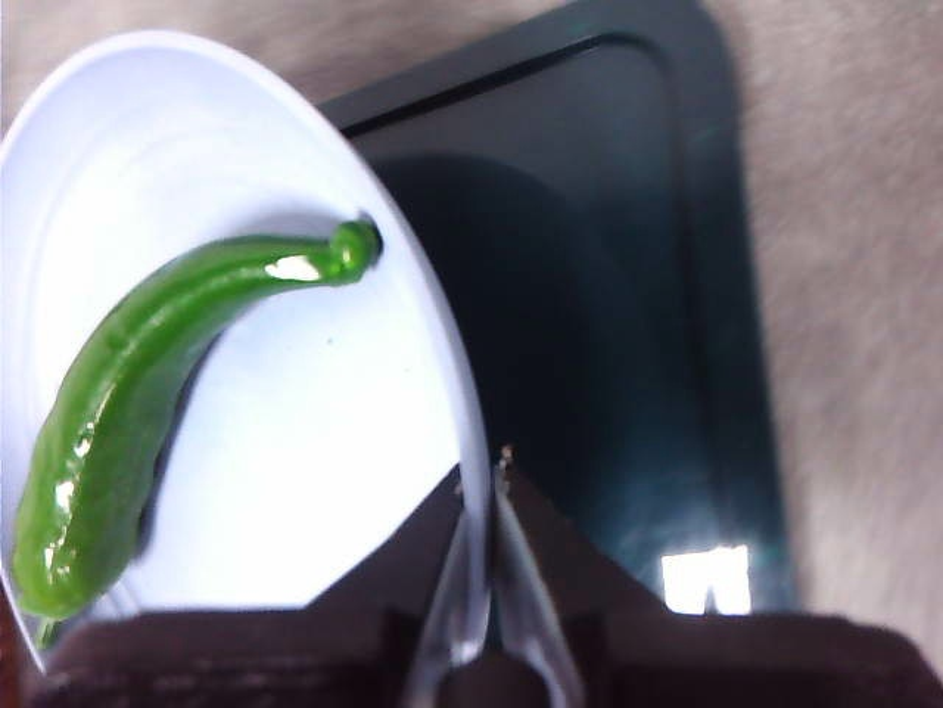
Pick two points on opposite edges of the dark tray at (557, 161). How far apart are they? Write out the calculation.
True span ≈ 13.2 cm
Edge pixels: (504, 33), (712, 547)
Span in the image = sqrt((712 - 504)^2 + (547 - 33)^2) = 554 px
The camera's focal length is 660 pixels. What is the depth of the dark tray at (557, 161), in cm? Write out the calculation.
Depth = focal length * true span / span in the image = 660 * 13.2 / 554 = 15.7 cm
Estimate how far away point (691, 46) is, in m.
0.144
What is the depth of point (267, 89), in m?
0.129
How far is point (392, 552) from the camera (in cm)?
9.3
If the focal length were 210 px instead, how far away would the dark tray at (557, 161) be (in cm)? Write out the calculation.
Depth = focal length * true span / span in the image = 210 * 13.2 / 554 = 5.0 cm
